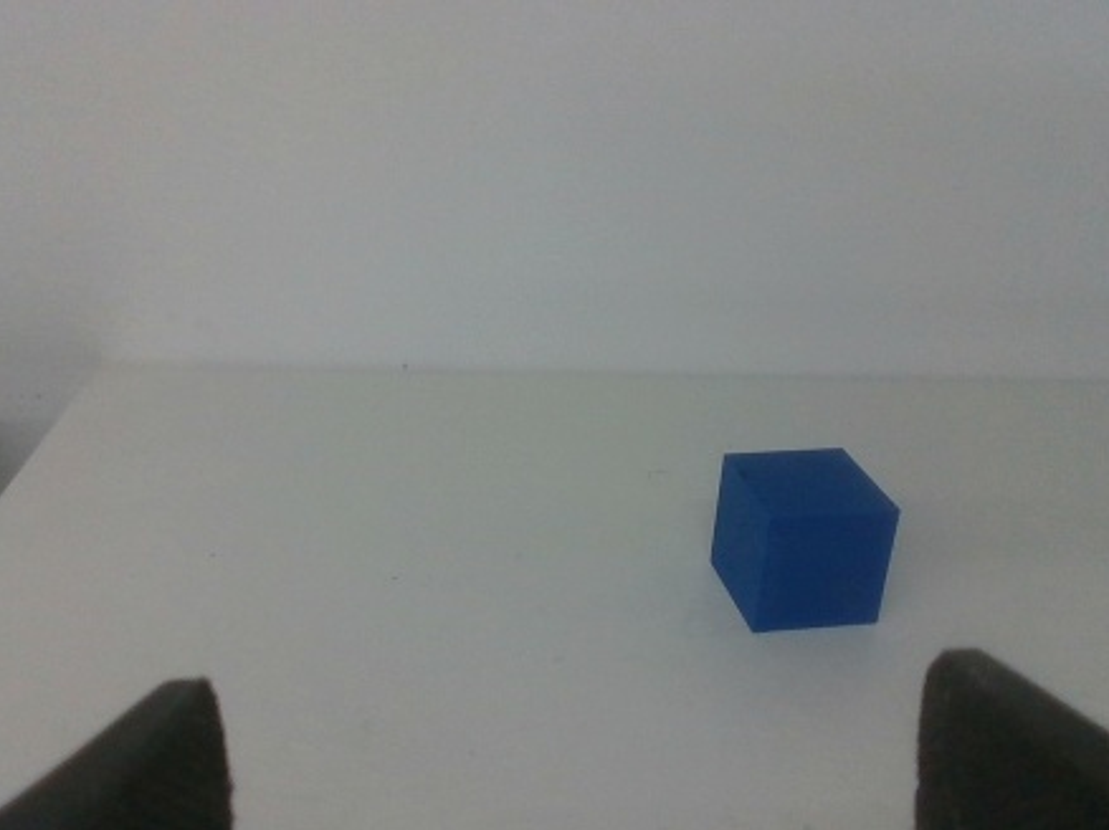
<question>Please work out how wide the blue cube at pixel (806, 537) is. Round it.</question>
<answer>7 cm.</answer>
